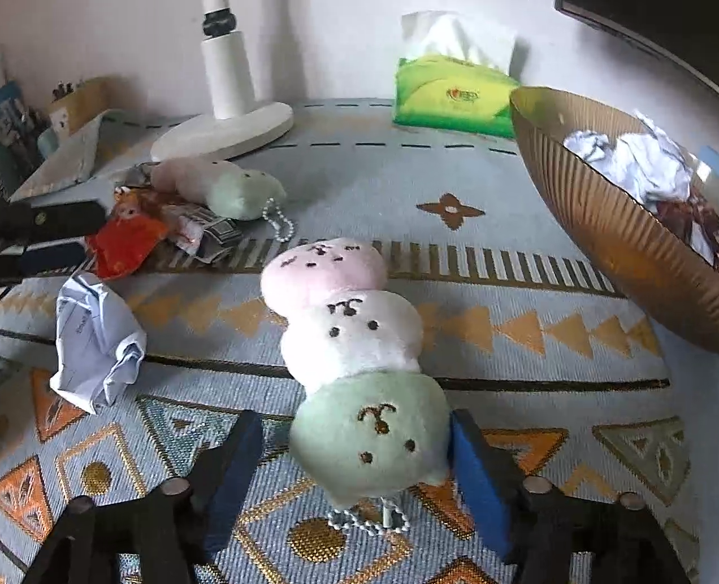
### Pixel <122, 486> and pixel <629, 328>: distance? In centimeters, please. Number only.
25.6

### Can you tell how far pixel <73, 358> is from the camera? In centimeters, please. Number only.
11.6

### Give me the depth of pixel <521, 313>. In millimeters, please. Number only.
158

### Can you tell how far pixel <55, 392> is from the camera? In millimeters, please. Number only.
129

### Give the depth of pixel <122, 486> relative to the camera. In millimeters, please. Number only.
102

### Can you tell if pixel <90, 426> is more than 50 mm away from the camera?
Yes

